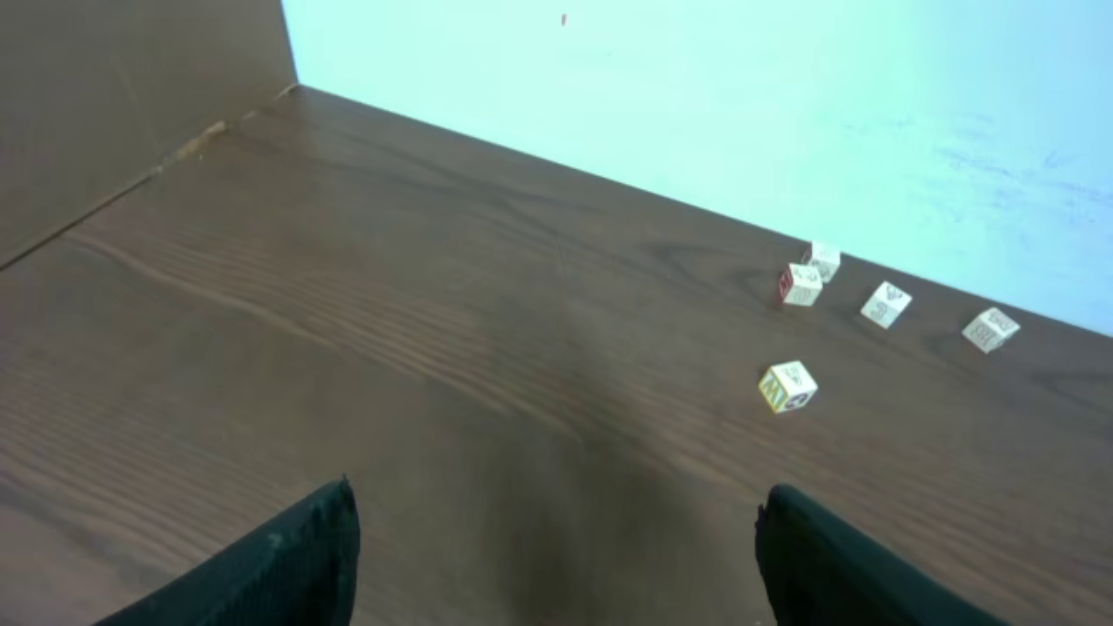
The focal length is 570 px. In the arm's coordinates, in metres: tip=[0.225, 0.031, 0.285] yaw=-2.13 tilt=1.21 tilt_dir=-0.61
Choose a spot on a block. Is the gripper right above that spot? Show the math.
Block: pixel (786, 385)
Going straight down, the gripper lands: below the image
Gap right in the image ≈ 0.228 m
Gap up in the image ≈ 0.241 m
Image right, in the arm's axes = (cos(yaw), sin(yaw)) = (cos(-2.13), sin(-2.13)) = (-0.531, -0.848)
Image up, in the arm's axes = (-sin(yaw), cos(yaw)) = (0.848, -0.531)
Move = gap right × image right + gap up × image up = 0.228 × (-0.531, -0.848) + 0.241 × (0.848, -0.531) = (0.083, -0.321) m
New position = tip + move = (0.225, 0.031) + (0.083, -0.321) = (0.308, -0.290) m
Length of the move = √(0.083² + (-0.321)²) = 0.332 m
Lined up (within 0.02 m)? 0.332 ≥ 0.02, so no
